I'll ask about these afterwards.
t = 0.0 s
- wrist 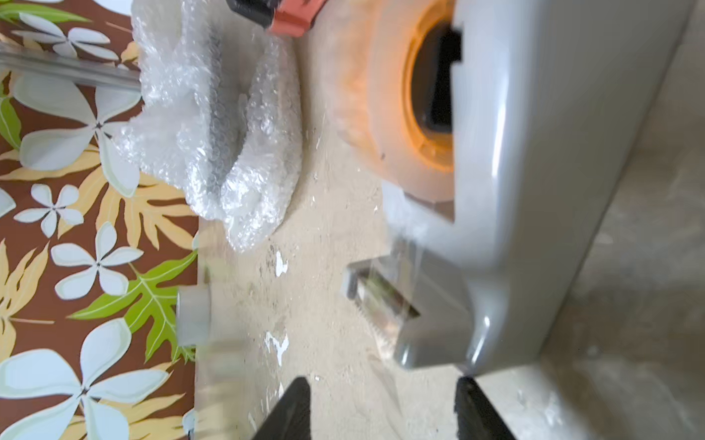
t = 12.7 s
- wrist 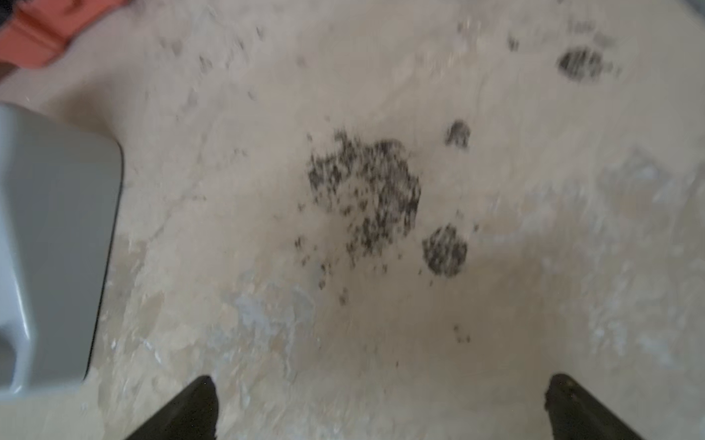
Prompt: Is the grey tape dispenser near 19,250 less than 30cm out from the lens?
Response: Yes.

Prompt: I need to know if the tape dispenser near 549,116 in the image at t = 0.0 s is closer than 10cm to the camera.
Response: Yes.

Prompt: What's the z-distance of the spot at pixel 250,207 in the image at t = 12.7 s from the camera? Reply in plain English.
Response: About 16.5cm from the camera.

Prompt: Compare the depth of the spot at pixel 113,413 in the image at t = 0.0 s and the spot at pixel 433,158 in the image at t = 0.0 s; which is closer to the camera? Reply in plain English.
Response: the spot at pixel 433,158 in the image at t = 0.0 s

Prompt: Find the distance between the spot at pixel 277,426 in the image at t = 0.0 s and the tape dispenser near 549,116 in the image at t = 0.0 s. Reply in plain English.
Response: They're about 8.3cm apart.

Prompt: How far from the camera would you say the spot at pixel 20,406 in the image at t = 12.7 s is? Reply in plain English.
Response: 17.6cm.

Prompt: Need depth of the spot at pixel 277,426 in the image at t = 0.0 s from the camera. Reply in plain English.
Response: Roughly 7.7cm from the viewpoint.

